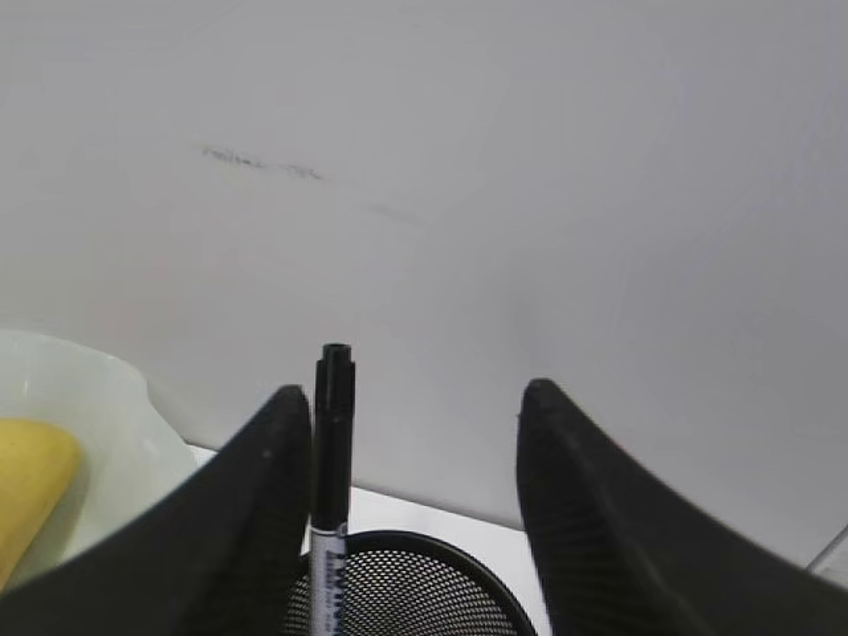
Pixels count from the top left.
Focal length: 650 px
Question: Estimate how much forward motion is left before the fingertips draw level with the pen holder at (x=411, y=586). [metres]
Answer: Something like 0.049m.

Question: What left-right shift would put the TCP in line with the pen holder? [metres]
Answer: Approximately 0.002m to the left.

Question: In the camera on the hand, the pen holder is how much up or down from the gripper center line? [metres]
Answer: Estimate: 0.096m down.

